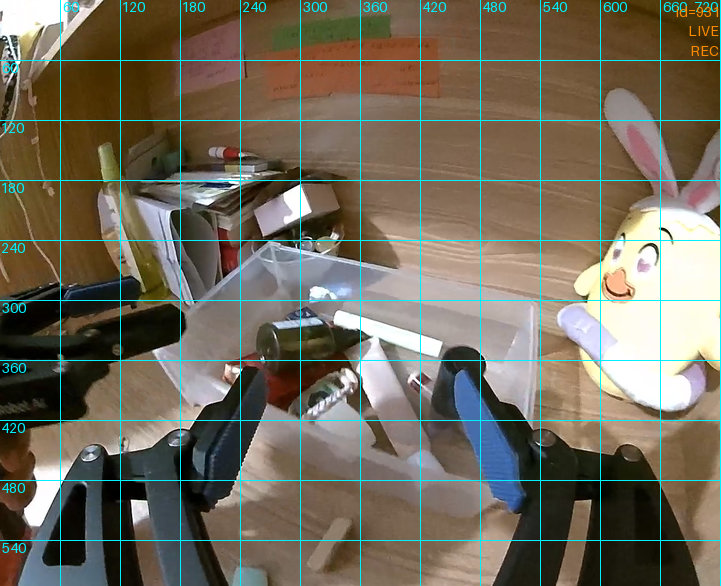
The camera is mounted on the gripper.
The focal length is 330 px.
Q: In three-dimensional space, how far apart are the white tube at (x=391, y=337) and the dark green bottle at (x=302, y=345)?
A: Roughly 8.6 centimetres
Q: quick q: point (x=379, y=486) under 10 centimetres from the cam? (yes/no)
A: No
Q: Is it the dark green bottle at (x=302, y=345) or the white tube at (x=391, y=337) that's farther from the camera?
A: The white tube
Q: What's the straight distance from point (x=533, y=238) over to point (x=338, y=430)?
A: Roughly 27.9 centimetres
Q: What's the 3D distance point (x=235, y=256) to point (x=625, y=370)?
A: Roughly 39.8 centimetres
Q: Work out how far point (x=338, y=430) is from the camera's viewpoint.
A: Roughly 20.0 centimetres
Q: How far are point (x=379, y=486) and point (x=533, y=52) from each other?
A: Roughly 37.8 centimetres
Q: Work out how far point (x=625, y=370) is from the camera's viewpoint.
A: Roughly 16.9 centimetres
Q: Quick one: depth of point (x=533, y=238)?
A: Roughly 31.7 centimetres
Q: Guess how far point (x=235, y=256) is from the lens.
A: Roughly 36.1 centimetres
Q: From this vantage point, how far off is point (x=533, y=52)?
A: Roughly 20.7 centimetres
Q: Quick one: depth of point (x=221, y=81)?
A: Roughly 34.3 centimetres
